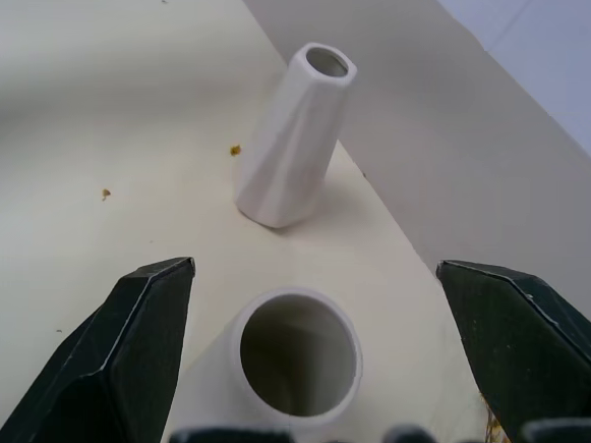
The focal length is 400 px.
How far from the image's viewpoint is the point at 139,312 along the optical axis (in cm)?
6.7

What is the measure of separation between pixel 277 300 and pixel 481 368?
10.0 centimetres

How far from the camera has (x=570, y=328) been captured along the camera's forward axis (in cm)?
6.5

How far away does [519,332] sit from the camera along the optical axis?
0.239ft

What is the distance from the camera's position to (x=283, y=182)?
0.313 m

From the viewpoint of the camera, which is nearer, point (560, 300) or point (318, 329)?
point (560, 300)

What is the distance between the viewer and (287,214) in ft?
1.115

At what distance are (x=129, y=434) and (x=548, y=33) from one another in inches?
29.03

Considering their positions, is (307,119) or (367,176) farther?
(367,176)

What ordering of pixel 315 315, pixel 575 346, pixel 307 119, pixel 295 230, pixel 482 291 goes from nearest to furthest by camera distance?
pixel 575 346 < pixel 482 291 < pixel 315 315 < pixel 307 119 < pixel 295 230

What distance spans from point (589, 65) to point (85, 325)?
0.713m

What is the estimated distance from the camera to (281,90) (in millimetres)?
277

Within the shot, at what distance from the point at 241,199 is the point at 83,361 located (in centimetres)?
28.6

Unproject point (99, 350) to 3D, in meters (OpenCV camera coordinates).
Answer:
(-0.030, 0.020, 0.060)

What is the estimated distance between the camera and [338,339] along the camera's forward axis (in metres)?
0.176

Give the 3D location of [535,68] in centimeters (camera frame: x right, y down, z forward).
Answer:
(36.8, -23.4, 63.0)

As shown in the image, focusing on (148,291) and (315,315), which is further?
(315,315)

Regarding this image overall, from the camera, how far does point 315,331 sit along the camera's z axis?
0.188 meters

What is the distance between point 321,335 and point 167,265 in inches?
4.40

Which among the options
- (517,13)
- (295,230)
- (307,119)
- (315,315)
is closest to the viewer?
(315,315)

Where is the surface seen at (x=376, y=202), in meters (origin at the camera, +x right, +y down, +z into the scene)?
(0.082, -0.020, 0.413)

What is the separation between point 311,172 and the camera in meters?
0.312

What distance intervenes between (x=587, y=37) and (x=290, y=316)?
2.049 ft
